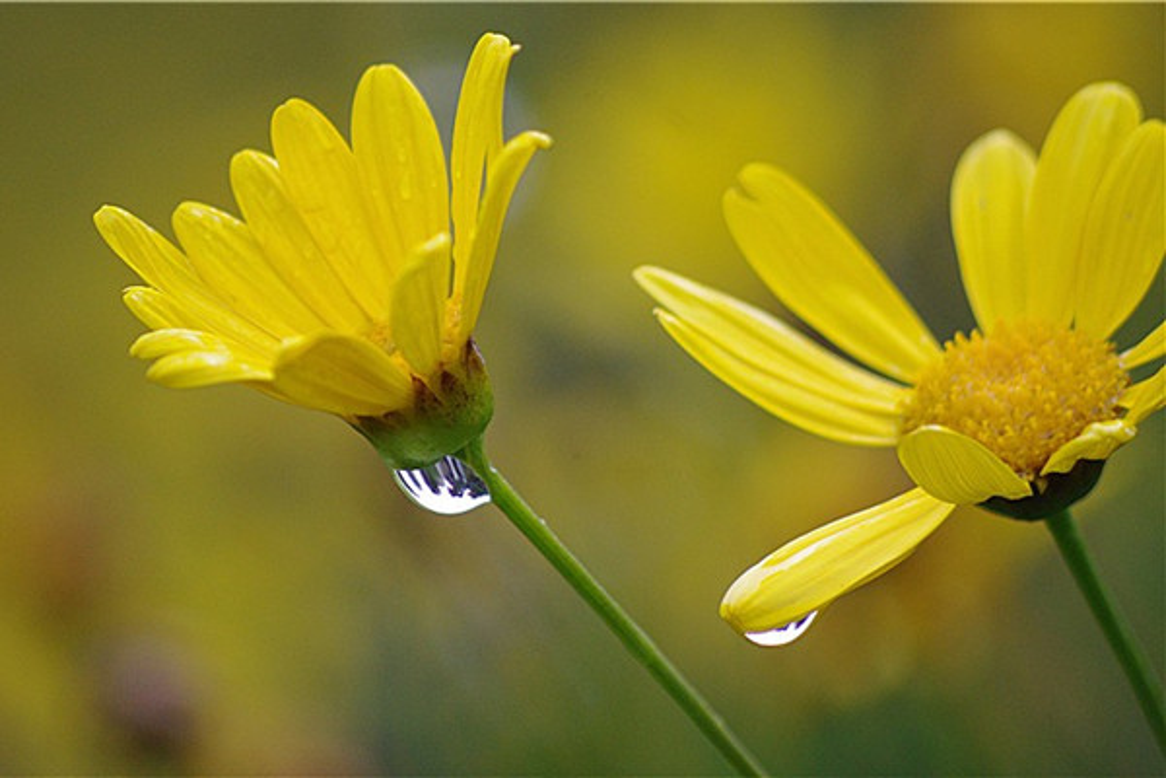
the yellow petal near (x=770, y=343) size along longest axis:
2 cm
the thin stem near (x=611, y=615) ↔ the yellow petal near (x=770, y=343) distance:
3 cm
